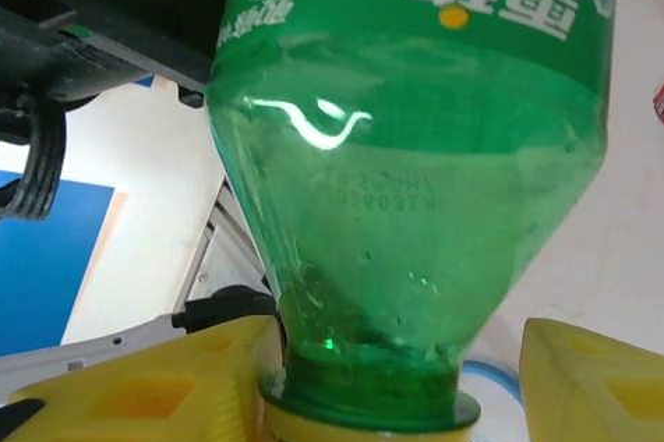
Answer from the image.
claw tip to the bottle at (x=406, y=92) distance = 50 millimeters
